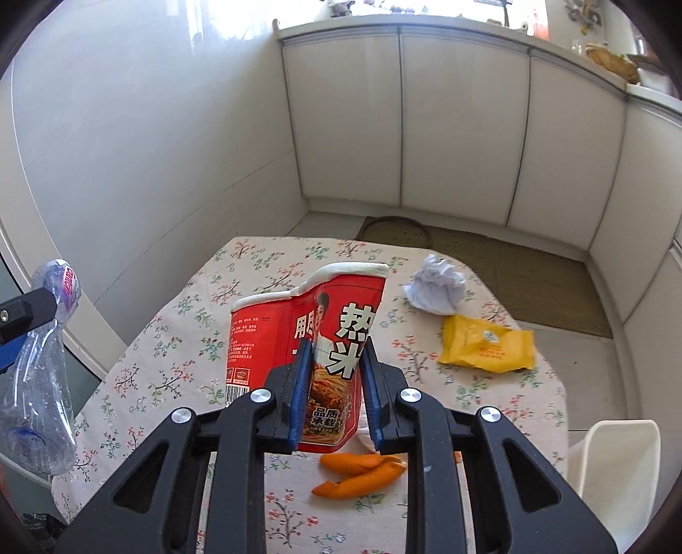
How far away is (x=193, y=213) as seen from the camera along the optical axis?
1.832 feet

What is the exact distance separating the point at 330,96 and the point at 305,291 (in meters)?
0.84

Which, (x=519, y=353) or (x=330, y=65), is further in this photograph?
(x=330, y=65)

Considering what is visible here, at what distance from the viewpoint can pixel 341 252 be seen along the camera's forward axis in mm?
417

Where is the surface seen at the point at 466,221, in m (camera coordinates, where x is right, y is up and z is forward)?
(0.478, 0.219, 0.860)

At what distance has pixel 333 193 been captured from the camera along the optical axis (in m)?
0.97

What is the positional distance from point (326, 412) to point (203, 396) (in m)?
0.24

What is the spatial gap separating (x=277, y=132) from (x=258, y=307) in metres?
0.81

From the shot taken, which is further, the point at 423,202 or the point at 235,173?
the point at 423,202

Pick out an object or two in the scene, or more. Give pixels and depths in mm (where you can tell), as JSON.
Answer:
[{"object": "white bin", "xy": [618, 473]}, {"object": "clear bottle", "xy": [41, 375]}, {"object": "red paper noodle cup", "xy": [316, 341], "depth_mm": 107}, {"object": "flowery tablecloth", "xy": [179, 341], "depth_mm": 321}]

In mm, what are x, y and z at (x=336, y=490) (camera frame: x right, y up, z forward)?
(1, -179, 173)

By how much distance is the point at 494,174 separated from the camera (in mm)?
685

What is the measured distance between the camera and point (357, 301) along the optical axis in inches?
4.05

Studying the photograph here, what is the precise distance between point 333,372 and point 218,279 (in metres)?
0.38

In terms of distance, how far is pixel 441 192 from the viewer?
0.81m

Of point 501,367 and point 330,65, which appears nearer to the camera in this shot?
point 501,367

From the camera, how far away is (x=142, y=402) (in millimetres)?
247

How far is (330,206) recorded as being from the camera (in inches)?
41.16
